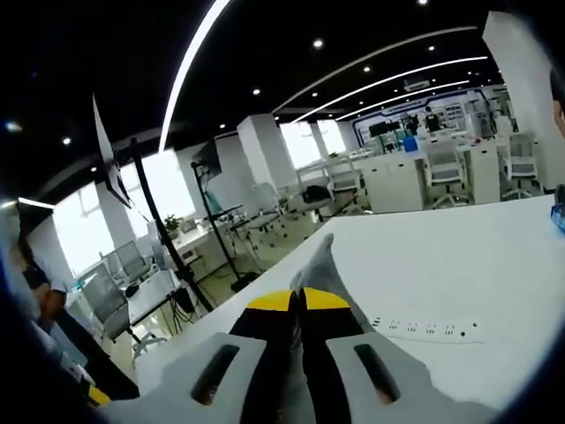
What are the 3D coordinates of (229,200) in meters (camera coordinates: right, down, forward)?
(-1.616, -0.165, 4.672)

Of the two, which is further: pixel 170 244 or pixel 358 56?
pixel 358 56

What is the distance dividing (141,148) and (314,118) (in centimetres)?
499.5

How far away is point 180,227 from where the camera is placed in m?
2.65

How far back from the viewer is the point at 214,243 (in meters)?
2.82

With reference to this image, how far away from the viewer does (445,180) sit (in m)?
1.70

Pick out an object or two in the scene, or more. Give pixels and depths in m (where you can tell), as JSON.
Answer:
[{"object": "tripod stand", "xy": [168, 238], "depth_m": 0.656}, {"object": "white power strip", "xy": [425, 329], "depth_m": 0.240}, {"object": "towel", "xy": [316, 261]}]

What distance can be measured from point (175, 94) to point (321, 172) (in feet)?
8.28

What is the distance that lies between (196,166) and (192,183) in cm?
309.5

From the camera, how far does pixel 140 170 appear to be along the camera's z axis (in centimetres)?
57.7

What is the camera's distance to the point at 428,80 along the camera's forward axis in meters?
3.60

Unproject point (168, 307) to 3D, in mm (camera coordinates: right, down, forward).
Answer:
(-1876, 1530, 2058)

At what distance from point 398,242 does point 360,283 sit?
23.0 cm

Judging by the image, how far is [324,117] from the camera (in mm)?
5418

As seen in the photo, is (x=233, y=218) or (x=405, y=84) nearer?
(x=233, y=218)

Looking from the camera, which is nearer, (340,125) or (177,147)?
(177,147)

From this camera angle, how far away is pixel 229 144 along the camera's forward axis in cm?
483.7

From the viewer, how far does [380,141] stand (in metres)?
5.00
